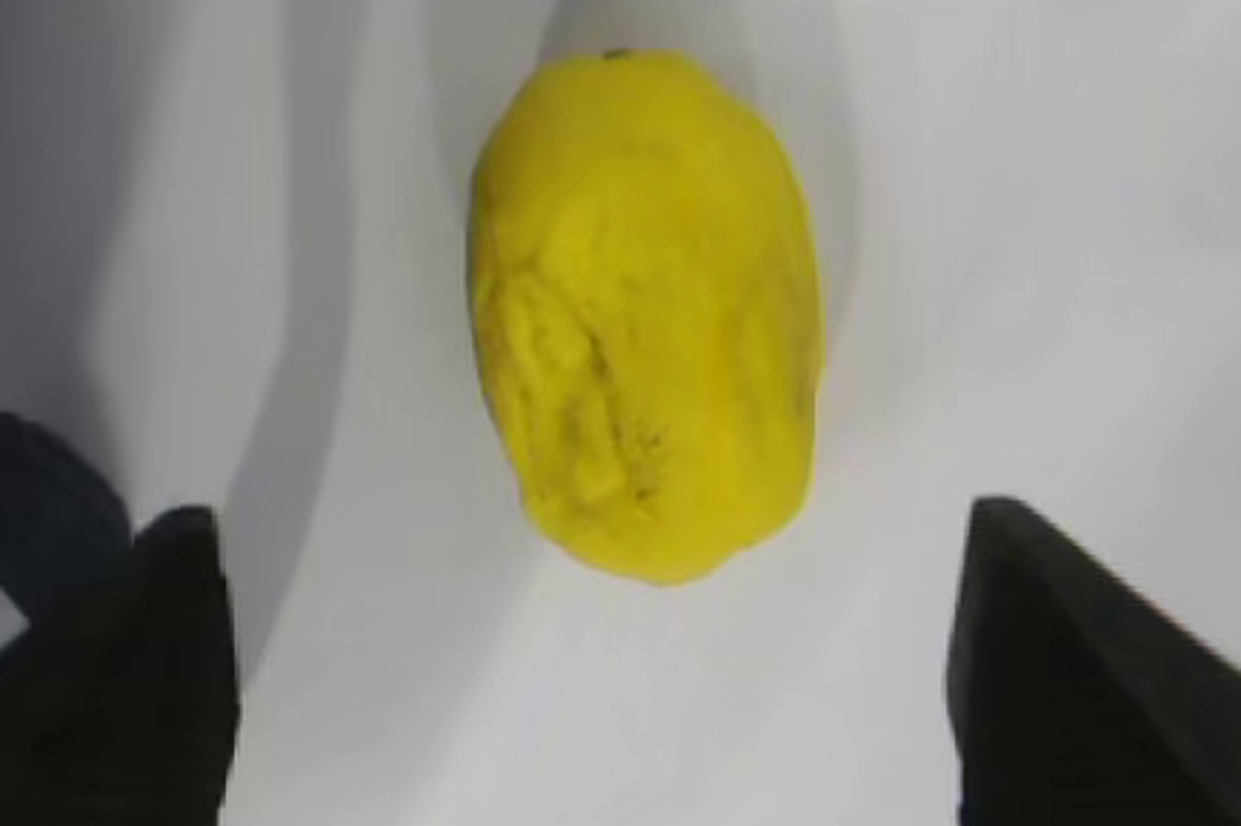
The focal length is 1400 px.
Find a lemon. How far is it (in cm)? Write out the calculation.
Position in the image: (647, 315)
Edge pixels: (618, 56), (677, 584)
Size in pixels = √((677 - 618)² + (584 - 56)²) = 531 px
True size ≈ 7.2 cm
Distance from the camera = focal length · true size / size in pixels = 1400 · 7.2 / 531 = 19.0 cm
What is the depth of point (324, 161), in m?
0.216
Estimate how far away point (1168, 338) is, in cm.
21.0
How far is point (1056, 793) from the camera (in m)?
0.096
